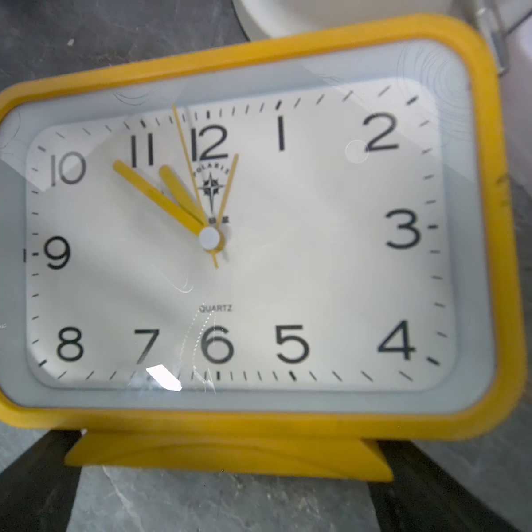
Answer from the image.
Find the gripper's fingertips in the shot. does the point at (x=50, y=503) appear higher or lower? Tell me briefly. In the shot, the point at (x=50, y=503) appears lower than the gripper's fingertips.
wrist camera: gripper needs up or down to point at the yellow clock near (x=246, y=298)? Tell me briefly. Up, in the camera frame.
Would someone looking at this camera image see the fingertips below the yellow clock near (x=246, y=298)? Yes.
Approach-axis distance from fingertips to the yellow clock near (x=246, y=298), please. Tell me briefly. About 0.4 inches.
